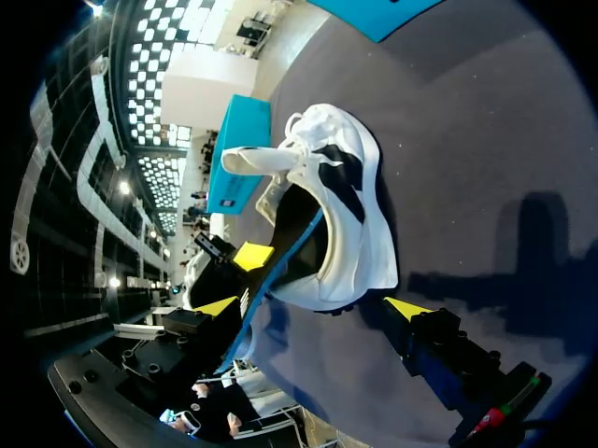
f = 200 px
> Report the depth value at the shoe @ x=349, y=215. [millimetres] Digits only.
176
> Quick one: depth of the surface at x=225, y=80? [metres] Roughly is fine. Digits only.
3.72
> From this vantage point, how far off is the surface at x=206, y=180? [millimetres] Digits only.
6528
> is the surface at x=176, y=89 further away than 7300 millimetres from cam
Nope.
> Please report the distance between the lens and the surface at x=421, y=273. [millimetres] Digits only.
171
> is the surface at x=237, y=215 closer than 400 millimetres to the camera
Nope.
